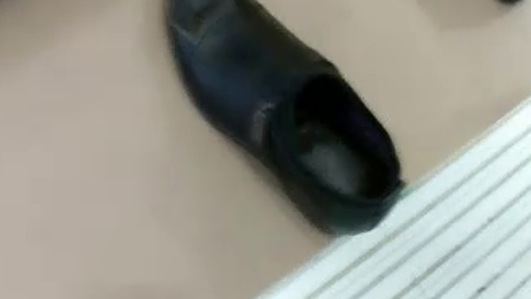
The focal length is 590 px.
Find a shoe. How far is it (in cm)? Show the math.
Pixel: (259, 84)
Edge pixels: (234, 141), (318, 56)
Apparent size = sqrt((318 - 234)^2 + (141 - 56)^2) = 120 px
Actual size: about 9.5 cm
Depth = focal length * actual size / apparent size = 590 * 9.5 / 120 = 46.7 cm
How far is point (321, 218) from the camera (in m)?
0.455
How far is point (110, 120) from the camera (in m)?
0.466
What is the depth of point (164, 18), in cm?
48.5
